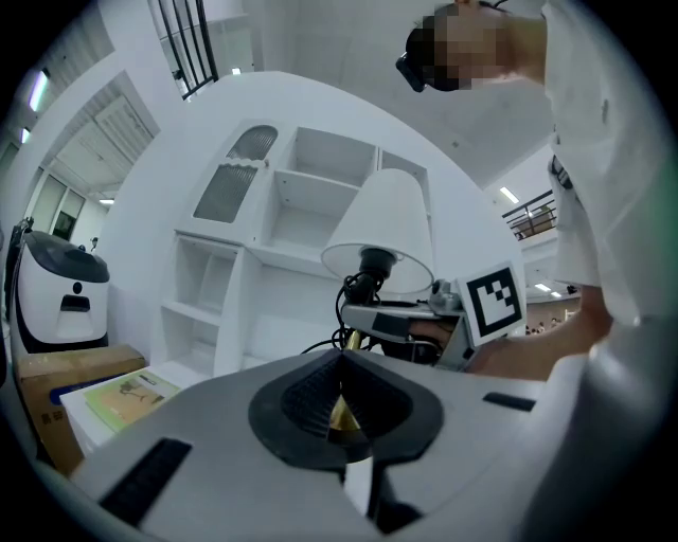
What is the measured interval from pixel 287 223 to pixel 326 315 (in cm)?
48.9

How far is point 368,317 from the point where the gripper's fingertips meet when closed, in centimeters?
5.3

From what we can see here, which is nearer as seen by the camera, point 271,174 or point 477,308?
point 477,308

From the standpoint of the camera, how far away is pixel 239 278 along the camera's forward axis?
476 mm

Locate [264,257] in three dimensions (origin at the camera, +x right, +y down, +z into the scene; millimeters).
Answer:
(-286, -49, 582)

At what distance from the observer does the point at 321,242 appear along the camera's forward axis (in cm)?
77.8

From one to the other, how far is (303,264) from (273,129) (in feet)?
2.16

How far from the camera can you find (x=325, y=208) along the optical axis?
2.456 ft

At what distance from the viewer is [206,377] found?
42.4 cm

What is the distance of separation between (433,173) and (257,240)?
1.38m

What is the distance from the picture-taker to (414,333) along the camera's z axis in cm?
14.1

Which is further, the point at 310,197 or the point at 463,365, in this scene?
the point at 310,197

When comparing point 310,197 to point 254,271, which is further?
point 310,197

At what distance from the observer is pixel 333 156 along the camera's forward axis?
0.77 meters

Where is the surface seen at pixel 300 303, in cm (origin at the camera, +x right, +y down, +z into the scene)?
(-17.5, 15.0, 70.9)

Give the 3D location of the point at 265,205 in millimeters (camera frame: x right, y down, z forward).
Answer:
(-281, -248, 557)

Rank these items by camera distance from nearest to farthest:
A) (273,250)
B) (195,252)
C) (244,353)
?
(273,250) → (195,252) → (244,353)

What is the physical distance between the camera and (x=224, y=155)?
0.50 meters

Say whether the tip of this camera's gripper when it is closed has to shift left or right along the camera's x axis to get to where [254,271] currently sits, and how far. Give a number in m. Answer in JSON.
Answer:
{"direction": "left", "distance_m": 0.346}

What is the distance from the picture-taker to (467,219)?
3.449 feet

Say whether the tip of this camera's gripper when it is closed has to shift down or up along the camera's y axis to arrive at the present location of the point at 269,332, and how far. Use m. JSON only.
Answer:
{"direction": "down", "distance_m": 0.228}

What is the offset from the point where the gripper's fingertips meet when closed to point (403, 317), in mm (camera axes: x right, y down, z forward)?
(53, -9, 32)

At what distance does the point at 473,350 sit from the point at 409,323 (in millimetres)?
65

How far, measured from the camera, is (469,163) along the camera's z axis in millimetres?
3576

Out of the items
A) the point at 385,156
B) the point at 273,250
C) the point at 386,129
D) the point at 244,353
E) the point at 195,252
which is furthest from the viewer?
the point at 386,129

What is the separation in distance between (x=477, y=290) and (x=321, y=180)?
2.020 feet

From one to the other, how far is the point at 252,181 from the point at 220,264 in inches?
16.01
